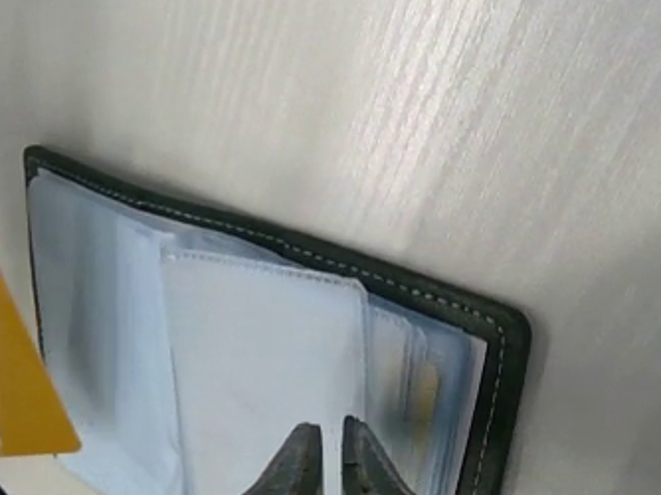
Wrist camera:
Input: If I'm looking through this camera, how far away is point (x=638, y=254)?
Output: Roughly 11.9 cm.
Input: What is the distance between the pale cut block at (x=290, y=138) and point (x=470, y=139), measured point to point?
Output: No pale cut block in view, so I can't say.
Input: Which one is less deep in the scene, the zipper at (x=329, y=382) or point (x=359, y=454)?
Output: I can't spot any zipper.
Input: Give the pixel coordinates of a sleeve.
Output: (x=412, y=387)
